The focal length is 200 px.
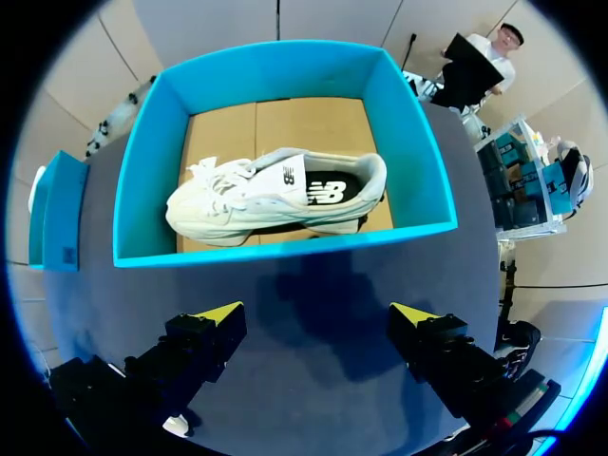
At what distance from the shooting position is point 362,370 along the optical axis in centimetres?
27.6

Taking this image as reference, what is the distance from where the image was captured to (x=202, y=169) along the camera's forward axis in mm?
195

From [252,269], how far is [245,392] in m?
0.23

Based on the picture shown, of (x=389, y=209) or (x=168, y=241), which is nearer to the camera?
(x=168, y=241)

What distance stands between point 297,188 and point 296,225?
0.11 meters

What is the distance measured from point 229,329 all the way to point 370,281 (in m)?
0.25

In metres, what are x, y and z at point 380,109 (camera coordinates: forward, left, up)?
(0.279, -0.106, 0.209)

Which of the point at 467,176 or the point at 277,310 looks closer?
the point at 277,310

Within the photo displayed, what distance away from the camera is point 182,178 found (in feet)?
0.91

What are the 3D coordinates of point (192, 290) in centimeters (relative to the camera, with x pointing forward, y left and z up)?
(26.4, 19.8, -9.0)

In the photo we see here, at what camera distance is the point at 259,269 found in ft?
0.92

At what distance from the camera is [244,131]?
30.1 cm

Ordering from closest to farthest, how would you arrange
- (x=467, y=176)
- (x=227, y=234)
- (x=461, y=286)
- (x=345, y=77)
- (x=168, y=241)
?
(x=227, y=234)
(x=168, y=241)
(x=345, y=77)
(x=461, y=286)
(x=467, y=176)

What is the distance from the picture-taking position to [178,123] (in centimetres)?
25.5

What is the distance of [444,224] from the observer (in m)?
0.17

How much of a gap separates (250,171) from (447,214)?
0.22m

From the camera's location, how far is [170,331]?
6.1 centimetres

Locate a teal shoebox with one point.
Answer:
(285, 237)
